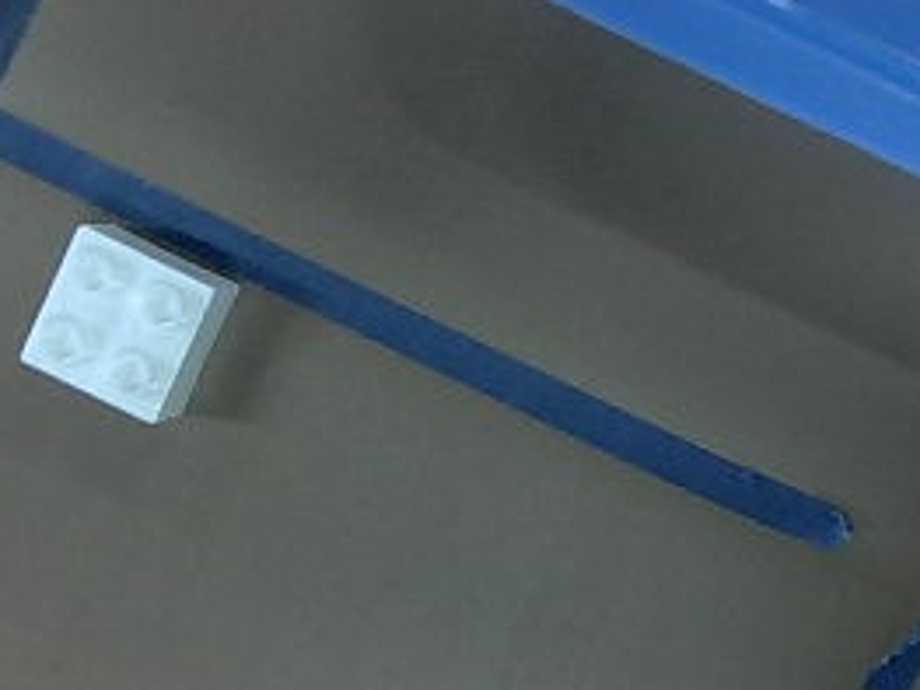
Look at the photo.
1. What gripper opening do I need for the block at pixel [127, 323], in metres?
0.032
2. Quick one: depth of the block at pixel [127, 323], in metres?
0.318
